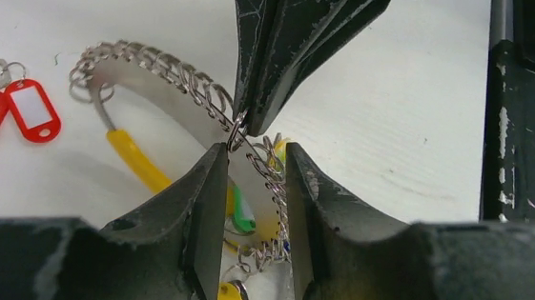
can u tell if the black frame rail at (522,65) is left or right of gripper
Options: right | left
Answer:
right
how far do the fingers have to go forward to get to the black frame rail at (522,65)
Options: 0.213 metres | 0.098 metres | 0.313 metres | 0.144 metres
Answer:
0.144 metres
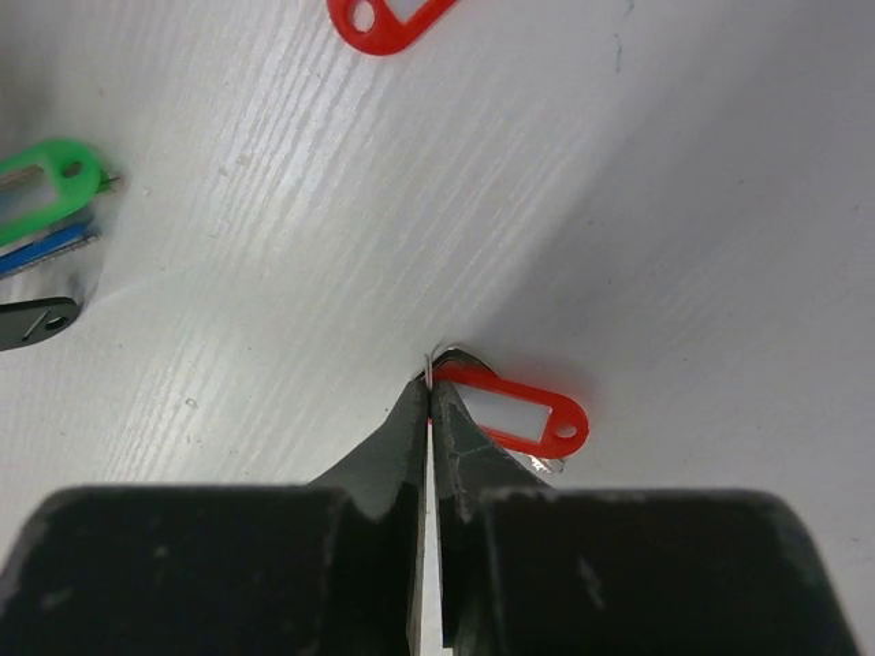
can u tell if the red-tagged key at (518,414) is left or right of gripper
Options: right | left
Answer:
right
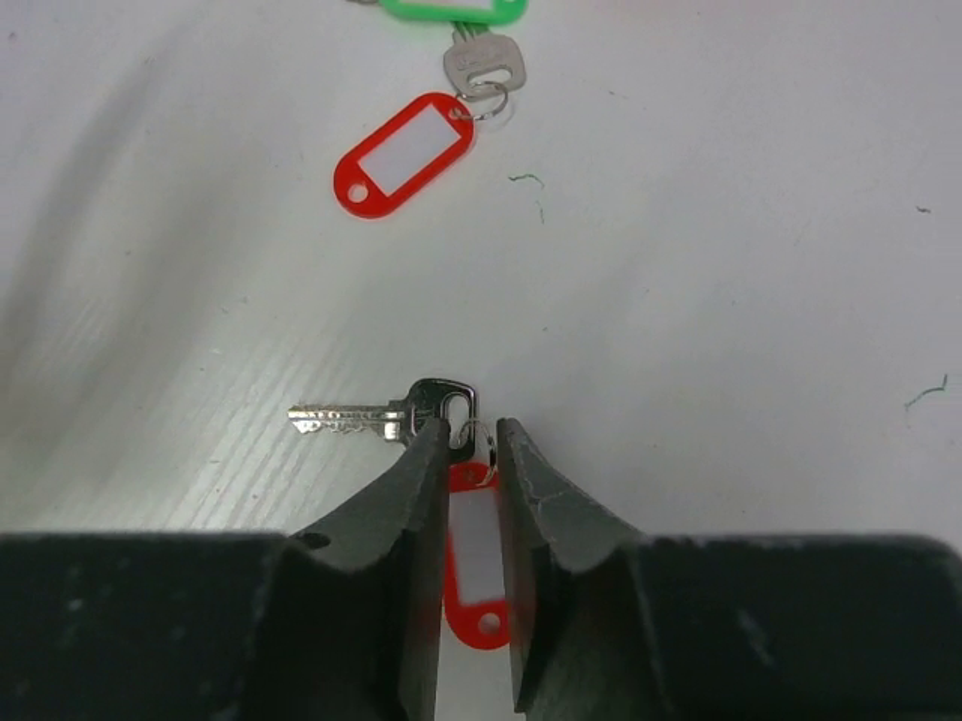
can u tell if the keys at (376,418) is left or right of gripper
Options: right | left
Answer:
left
